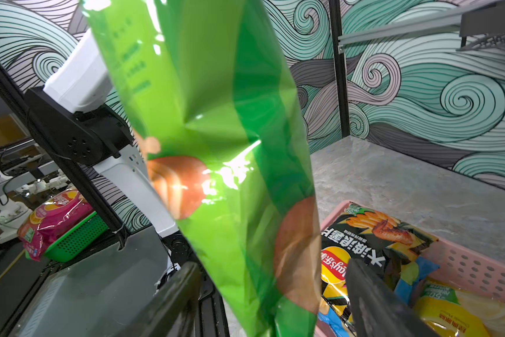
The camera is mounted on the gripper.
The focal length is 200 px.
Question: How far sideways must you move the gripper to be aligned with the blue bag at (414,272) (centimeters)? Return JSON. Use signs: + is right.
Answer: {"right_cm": 24.4}

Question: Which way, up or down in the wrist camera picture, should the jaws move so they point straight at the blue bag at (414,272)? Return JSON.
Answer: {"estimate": "down"}

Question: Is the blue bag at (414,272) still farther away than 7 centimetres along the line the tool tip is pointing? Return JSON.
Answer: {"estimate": true}

